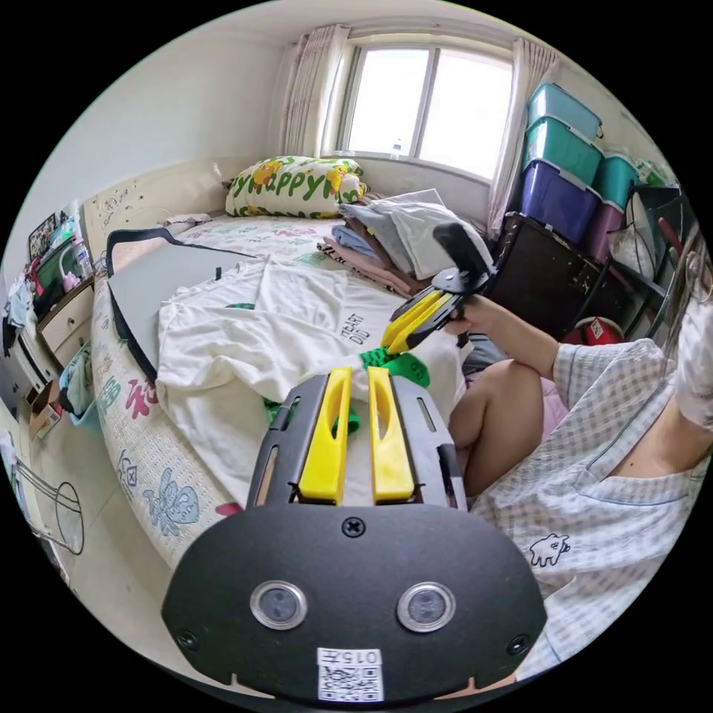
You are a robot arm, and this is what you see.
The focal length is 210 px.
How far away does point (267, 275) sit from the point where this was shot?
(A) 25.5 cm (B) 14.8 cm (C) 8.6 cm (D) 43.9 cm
D

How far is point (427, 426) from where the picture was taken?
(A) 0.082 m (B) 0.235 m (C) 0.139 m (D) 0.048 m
A

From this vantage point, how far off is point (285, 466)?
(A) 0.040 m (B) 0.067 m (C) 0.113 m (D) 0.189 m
B

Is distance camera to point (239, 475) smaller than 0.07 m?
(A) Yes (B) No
B

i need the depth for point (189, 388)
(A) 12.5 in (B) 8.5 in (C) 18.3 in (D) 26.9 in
B

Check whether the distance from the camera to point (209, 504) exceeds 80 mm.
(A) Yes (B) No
A

